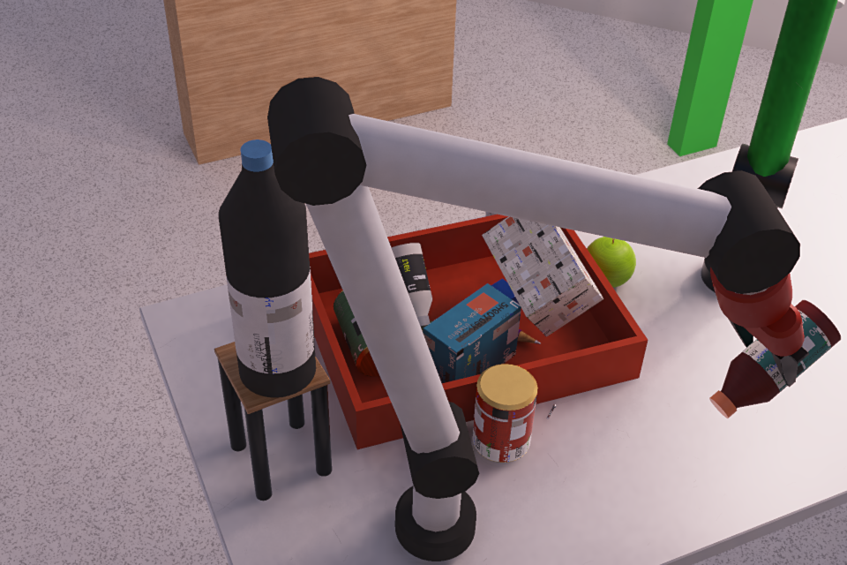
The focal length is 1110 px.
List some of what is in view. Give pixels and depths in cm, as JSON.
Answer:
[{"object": "can", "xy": [504, 412], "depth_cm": 133.3}]

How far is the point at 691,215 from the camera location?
0.93 metres

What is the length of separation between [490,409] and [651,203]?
48.0 centimetres

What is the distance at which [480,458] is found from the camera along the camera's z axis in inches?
55.43

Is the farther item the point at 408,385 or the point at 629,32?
the point at 629,32

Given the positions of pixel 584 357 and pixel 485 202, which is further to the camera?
pixel 584 357

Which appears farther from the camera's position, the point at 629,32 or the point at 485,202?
the point at 629,32

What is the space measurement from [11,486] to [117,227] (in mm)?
846

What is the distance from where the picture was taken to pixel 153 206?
302.7 centimetres

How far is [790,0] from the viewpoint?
1327 mm

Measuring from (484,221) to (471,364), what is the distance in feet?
0.88

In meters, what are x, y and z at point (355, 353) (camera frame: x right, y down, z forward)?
(-0.091, 0.094, 1.472)

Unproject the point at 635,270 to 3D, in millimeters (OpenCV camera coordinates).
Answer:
(319, -18, 1673)

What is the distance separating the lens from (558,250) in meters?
1.48

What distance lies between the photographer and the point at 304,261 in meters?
1.14

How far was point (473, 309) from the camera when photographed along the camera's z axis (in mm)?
1464

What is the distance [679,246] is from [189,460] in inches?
66.20

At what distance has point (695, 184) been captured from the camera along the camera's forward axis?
1.83 m
